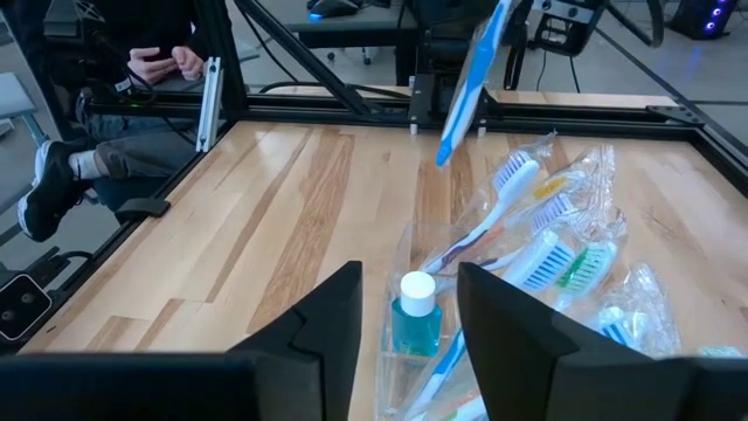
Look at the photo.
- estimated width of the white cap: 2.1 cm
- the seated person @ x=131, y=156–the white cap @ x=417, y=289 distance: 108.0 cm
